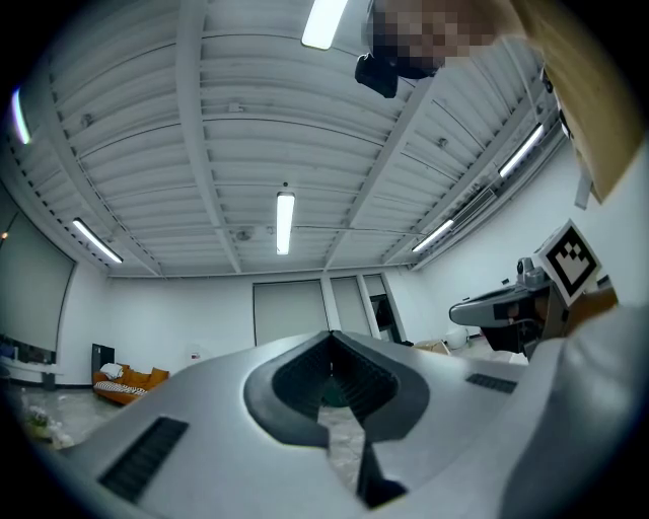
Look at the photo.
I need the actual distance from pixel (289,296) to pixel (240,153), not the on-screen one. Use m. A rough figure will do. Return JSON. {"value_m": 2.8}
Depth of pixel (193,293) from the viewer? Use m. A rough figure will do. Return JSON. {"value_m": 2.5}
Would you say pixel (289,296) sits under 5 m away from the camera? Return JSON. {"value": true}
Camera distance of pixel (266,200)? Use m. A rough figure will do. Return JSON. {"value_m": 1.8}
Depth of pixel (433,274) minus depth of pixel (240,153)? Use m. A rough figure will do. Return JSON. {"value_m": 2.9}
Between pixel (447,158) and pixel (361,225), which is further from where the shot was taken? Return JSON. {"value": "pixel (361,225)"}
